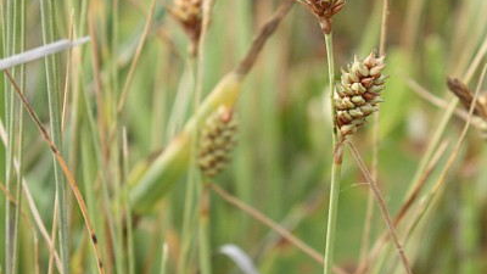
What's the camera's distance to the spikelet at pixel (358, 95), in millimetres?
Maybe 206 millimeters.
